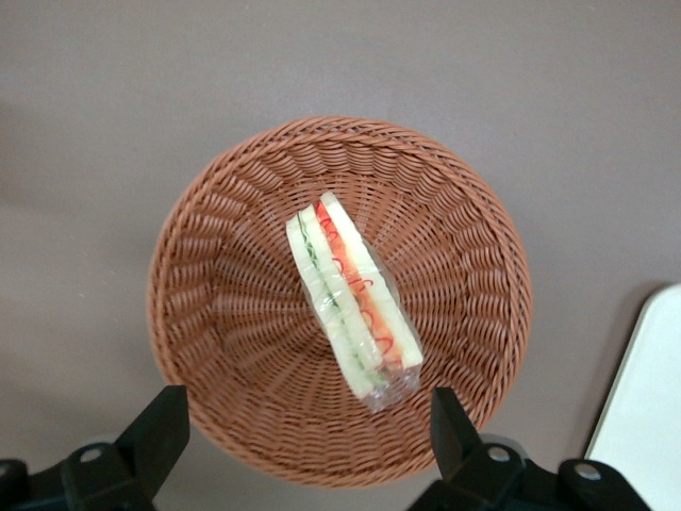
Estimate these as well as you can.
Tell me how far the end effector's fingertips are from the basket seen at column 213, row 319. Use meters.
0.221
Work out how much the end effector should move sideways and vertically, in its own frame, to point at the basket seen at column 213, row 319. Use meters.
0.100 left, 0.031 down
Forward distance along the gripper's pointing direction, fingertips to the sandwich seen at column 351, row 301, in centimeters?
10.3
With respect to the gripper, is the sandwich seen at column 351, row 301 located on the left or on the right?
right
